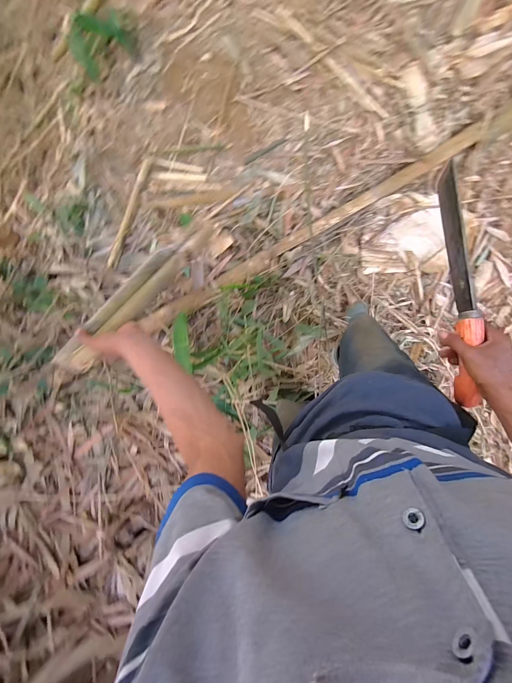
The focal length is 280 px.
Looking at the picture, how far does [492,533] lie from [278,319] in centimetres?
109.9

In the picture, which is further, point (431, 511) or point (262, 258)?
point (262, 258)

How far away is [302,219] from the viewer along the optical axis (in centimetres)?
120.4

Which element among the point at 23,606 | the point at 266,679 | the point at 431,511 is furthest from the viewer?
the point at 23,606

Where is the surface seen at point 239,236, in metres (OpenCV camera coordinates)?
(-0.071, -0.449, 1.212)

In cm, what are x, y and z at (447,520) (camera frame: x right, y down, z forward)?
(10.9, 10.2, 16.3)

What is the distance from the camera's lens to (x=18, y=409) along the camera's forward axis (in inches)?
46.86

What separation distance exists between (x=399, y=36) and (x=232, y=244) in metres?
1.14

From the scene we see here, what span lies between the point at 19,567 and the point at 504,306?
2.29 m

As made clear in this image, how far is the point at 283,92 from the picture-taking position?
1.20m

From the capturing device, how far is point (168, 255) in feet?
1.82

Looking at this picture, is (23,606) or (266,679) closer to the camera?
(266,679)

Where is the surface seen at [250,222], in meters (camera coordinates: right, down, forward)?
(-0.022, -0.507, 1.211)

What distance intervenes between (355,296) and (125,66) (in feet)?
4.96

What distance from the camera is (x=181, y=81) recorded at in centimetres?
123.8

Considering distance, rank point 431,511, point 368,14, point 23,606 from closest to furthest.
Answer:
1. point 431,511
2. point 23,606
3. point 368,14

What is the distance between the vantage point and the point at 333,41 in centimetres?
119.6

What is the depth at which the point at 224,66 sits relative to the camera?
1190 millimetres

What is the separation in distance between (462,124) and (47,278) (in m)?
1.92

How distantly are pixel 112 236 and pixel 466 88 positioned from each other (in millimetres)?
1621

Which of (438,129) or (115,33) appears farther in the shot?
(115,33)

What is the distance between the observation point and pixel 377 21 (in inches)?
46.71

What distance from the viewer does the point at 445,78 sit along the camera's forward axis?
1.17m
